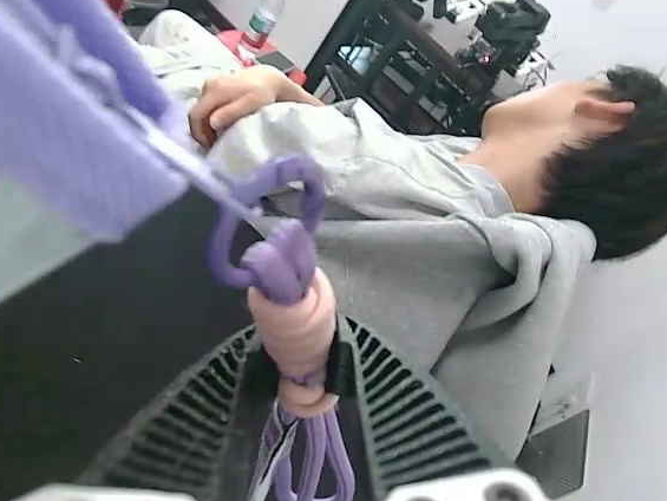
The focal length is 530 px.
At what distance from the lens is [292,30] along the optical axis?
2.319m

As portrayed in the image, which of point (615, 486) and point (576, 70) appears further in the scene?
point (576, 70)

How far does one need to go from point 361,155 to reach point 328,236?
0.085m

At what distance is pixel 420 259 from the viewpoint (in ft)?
1.571

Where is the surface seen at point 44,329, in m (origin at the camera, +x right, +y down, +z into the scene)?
(-0.172, 0.047, 0.323)

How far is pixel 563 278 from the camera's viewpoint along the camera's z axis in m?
0.490

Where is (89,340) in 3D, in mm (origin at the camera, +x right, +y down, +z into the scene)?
(-151, 56, 333)

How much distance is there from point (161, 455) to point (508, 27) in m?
1.318

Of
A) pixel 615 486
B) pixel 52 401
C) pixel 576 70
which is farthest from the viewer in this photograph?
pixel 576 70

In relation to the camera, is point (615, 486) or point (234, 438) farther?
point (615, 486)

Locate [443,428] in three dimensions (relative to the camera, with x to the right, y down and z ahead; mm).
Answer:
(18, 30, 90)

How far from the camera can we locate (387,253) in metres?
0.482

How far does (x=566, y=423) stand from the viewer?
1219 millimetres

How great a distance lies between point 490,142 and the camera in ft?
2.068

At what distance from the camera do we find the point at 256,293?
0.110 meters

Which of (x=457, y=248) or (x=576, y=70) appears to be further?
(x=576, y=70)

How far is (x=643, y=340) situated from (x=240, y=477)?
4.395ft

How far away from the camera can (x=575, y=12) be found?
178.0cm

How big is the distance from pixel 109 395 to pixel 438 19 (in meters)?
1.300

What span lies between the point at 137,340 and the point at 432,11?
1.272m

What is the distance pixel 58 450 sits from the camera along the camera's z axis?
0.942ft

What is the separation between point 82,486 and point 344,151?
0.450m

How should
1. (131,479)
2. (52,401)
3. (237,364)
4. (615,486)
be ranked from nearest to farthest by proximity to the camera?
(131,479) < (237,364) < (52,401) < (615,486)
